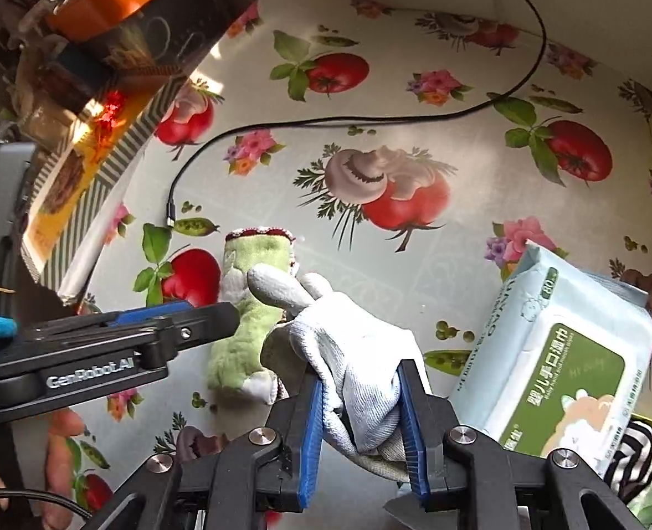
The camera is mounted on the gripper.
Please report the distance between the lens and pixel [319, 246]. 9.8 inches
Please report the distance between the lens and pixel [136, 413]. 9.7 inches
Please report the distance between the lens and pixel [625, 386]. 4.3 inches
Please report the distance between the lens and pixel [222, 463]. 2.7 inches
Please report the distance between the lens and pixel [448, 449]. 2.7 inches
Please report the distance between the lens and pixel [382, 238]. 9.4 inches
